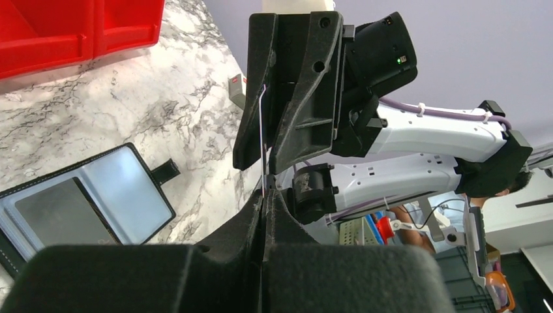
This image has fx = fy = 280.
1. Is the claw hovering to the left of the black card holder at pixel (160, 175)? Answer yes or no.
No
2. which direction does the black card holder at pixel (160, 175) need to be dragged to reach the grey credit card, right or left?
left
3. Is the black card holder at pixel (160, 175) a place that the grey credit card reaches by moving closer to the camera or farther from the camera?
farther
